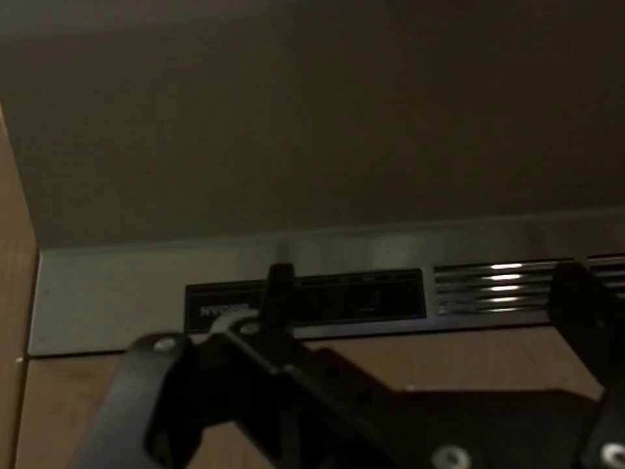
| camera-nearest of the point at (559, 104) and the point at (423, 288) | The point at (559, 104) |
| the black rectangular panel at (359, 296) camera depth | 11.2in |
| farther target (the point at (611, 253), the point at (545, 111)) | The point at (611, 253) |
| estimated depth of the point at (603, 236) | 10.9in |
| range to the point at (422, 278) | 11.1in |
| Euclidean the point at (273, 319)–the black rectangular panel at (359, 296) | 6.6in |
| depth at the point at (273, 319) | 4.8in |
